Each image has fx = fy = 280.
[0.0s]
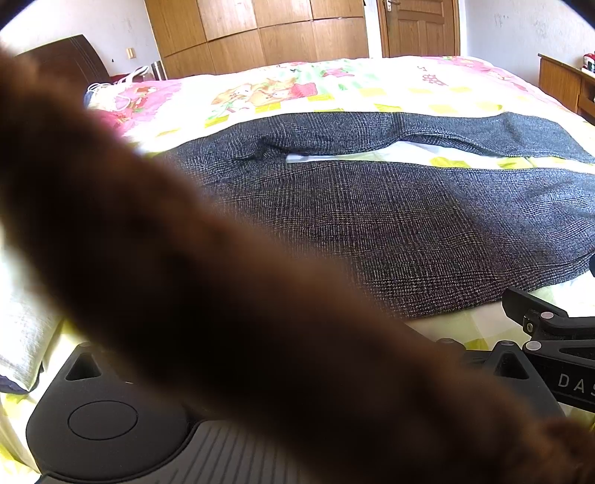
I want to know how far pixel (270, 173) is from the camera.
29 centimetres
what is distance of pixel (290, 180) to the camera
28 centimetres
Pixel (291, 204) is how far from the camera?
26 centimetres
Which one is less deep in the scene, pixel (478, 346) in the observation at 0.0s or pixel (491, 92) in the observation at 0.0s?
Pixel (478, 346) in the observation at 0.0s
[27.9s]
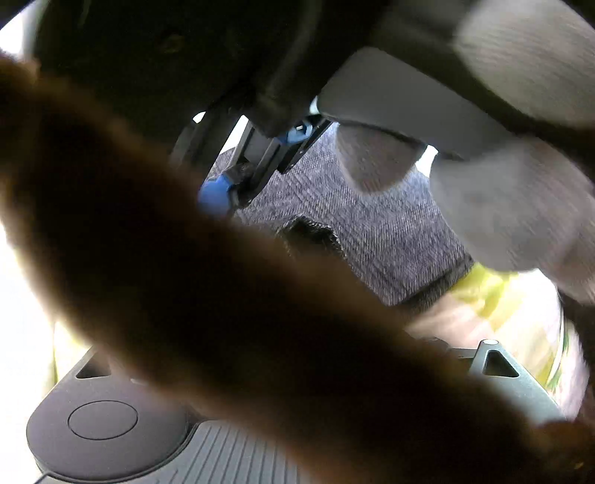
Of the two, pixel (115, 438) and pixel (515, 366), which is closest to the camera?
Pixel (115, 438)
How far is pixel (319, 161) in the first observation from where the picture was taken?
29 centimetres
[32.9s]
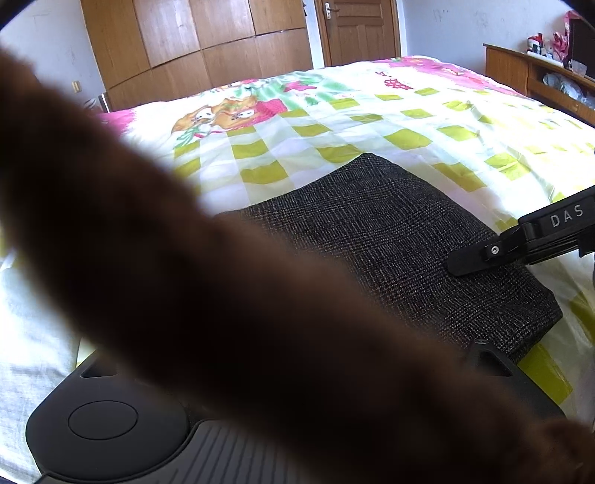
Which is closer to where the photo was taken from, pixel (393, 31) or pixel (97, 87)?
Pixel (97, 87)
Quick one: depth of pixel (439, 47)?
180 centimetres
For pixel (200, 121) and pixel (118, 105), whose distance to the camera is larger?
Pixel (118, 105)
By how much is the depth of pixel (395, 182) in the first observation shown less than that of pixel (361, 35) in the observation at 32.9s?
184 centimetres
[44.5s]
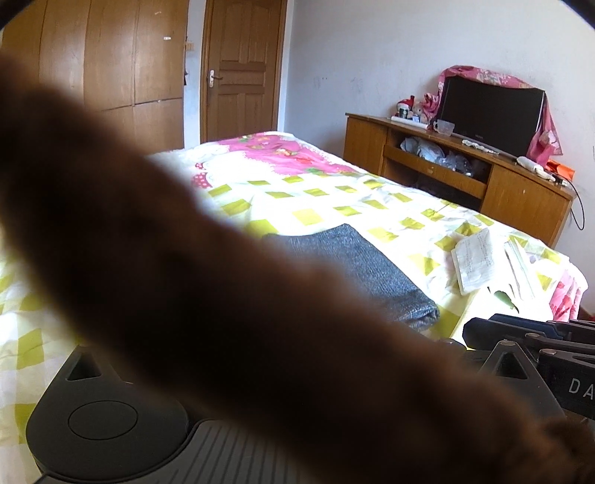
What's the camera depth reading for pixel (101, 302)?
7 centimetres
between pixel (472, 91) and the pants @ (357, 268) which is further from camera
Pixel (472, 91)
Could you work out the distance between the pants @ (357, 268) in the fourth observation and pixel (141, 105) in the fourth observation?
218 centimetres
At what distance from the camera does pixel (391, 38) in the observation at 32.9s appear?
215 centimetres
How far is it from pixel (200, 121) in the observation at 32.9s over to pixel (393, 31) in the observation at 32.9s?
283 centimetres
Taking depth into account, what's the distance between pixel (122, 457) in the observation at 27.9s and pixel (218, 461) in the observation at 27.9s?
2 centimetres
